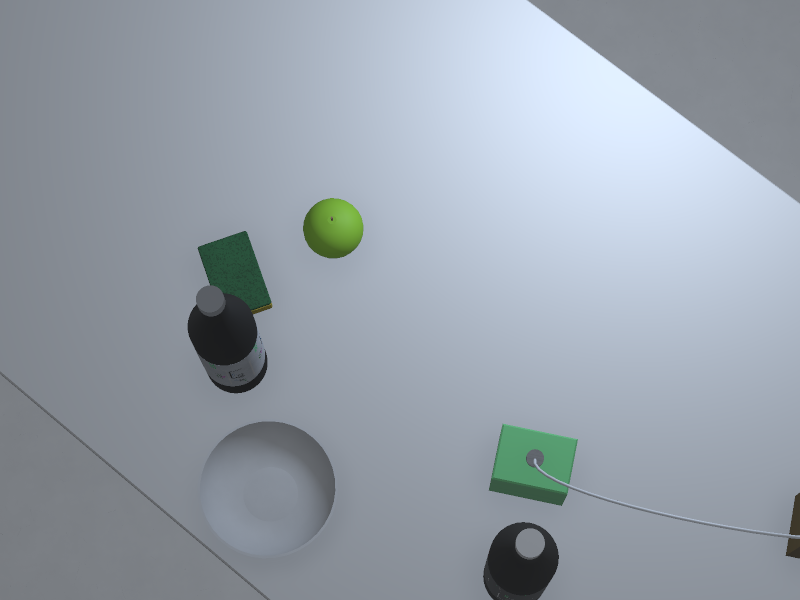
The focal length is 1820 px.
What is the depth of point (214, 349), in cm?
203.1
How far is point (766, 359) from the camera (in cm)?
222.8
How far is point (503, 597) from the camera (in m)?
2.072
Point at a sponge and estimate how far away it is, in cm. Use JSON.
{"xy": [236, 270], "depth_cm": 223.7}
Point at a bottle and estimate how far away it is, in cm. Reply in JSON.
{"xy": [227, 340], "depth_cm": 202.1}
